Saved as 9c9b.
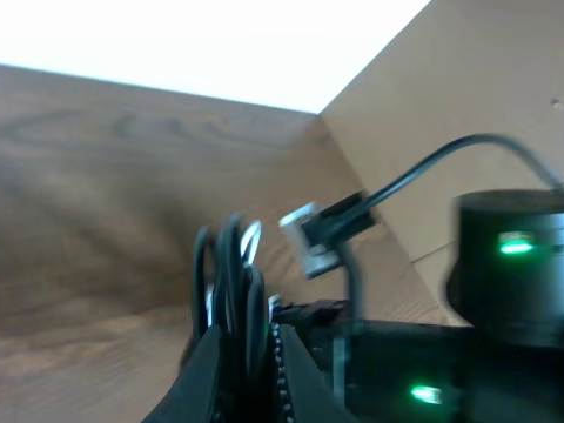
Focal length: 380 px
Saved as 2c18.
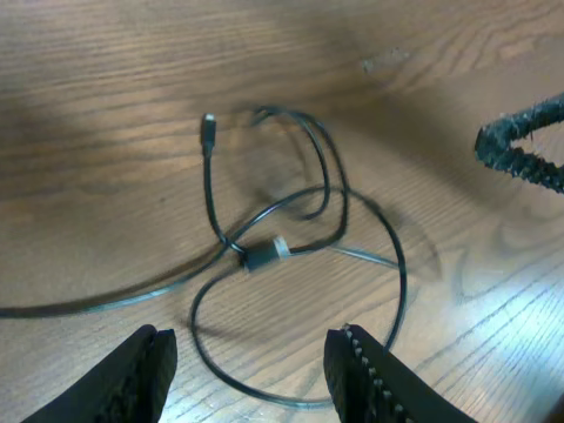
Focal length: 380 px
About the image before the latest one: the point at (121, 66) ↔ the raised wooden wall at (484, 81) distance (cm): 63
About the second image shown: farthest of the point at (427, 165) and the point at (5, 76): point at (427, 165)
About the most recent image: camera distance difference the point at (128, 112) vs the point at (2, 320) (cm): 7
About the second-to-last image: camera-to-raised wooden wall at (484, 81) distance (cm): 73
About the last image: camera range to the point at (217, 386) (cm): 26
